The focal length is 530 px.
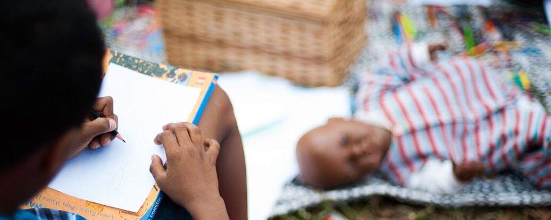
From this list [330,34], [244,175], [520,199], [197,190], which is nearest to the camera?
[197,190]

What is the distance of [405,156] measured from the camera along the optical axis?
1.66m

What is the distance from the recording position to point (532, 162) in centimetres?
151

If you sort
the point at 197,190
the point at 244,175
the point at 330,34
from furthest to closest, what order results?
the point at 330,34 → the point at 244,175 → the point at 197,190

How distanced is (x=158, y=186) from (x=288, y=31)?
1019 millimetres

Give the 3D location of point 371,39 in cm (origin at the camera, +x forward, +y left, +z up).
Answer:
(214, -39, 28)

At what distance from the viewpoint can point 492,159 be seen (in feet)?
5.16

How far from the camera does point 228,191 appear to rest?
1.09m

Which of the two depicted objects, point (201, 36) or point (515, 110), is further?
point (201, 36)

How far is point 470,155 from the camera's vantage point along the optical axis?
1629 mm

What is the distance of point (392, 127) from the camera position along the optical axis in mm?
1686

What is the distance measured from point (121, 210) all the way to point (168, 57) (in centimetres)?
128

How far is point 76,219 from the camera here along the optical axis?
82cm

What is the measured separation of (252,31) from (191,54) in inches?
12.0

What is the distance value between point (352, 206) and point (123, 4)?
1.46 metres

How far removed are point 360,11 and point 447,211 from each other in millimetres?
835

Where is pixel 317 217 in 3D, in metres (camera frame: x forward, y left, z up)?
(1.54, -0.12, -0.31)

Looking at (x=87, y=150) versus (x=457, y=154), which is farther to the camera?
(x=457, y=154)

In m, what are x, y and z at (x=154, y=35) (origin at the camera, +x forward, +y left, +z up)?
(2.27, 0.51, 0.32)

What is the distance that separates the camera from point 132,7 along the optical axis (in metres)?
2.40

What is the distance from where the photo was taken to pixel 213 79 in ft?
3.47

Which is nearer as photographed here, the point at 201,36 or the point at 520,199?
the point at 520,199

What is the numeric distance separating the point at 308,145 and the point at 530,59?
0.91 meters
